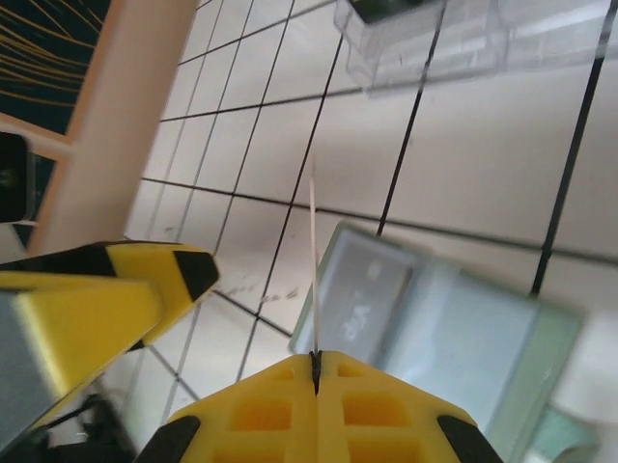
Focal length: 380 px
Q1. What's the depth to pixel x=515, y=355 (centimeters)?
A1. 17.3 cm.

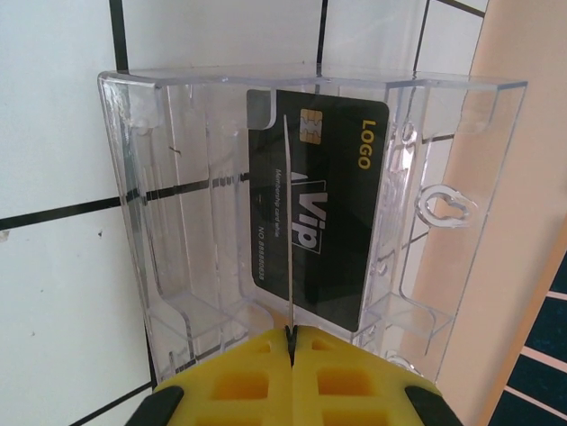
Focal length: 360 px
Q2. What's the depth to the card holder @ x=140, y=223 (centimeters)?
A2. 14.3 cm.

